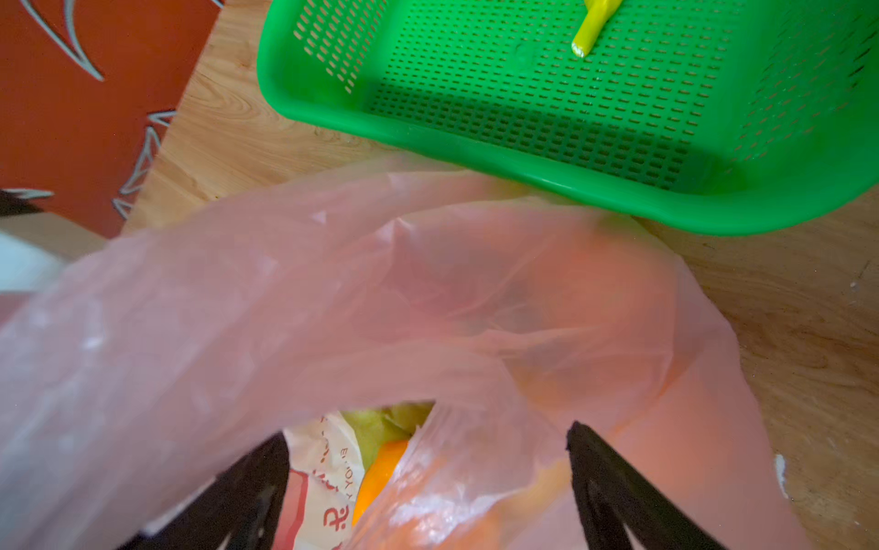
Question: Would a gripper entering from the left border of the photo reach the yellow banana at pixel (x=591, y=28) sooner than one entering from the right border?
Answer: no

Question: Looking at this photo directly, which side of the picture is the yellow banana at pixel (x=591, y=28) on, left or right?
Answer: right

